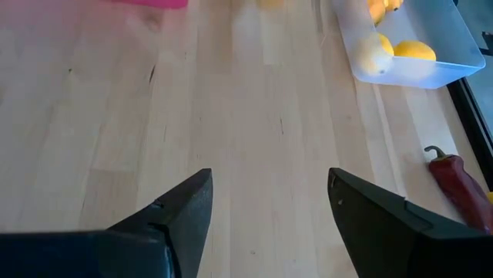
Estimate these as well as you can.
Do you need to move left to be aligned with the red chili?
Answer:
nope
From the tips of the fingers, how far is it to the yellow lemon at (411, 49)?
Answer:
I estimate 38.8 cm.
How much more must the gripper move forward for its fingers to be level with the red chili?
Answer:
The red chili is 17.9 cm ahead.
